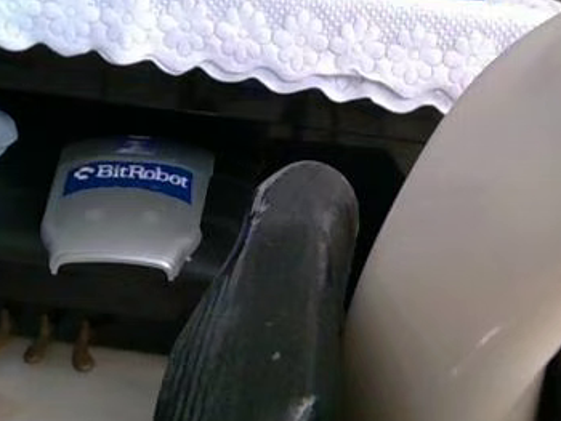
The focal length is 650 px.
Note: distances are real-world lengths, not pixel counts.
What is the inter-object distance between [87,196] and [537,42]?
67.5 centimetres

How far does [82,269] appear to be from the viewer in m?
0.654

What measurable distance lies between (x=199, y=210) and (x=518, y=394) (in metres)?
0.686

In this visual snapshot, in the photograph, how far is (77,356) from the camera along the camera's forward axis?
1.110 metres

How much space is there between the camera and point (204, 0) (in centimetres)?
61.6

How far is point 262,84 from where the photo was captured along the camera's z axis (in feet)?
2.121

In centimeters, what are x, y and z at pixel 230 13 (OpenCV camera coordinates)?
(-4.8, -19.1, 61.9)

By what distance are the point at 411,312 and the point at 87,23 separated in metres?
0.629

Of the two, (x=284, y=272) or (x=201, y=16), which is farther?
(x=201, y=16)

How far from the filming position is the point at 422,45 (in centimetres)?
62.2

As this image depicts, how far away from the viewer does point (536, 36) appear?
0.074m

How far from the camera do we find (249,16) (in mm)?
619

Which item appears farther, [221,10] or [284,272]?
[221,10]

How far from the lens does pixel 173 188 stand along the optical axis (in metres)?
0.729

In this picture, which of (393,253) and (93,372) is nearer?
(393,253)

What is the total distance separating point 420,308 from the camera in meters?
0.062

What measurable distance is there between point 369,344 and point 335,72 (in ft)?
1.931

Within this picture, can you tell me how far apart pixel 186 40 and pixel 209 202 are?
207mm

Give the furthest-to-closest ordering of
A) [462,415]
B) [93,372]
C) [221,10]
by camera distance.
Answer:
[93,372] > [221,10] > [462,415]

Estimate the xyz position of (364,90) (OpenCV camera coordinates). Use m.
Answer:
(0.086, -0.120, 0.639)

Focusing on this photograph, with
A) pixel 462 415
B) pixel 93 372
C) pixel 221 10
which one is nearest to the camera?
pixel 462 415

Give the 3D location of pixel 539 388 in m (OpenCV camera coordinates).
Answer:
(0.024, 0.017, 0.060)

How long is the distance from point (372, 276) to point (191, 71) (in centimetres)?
60.3
